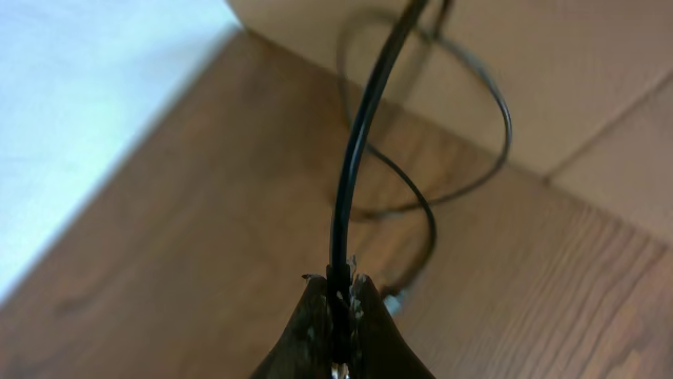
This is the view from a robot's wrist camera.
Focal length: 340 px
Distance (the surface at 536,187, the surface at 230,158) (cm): 32
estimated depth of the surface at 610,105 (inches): 8
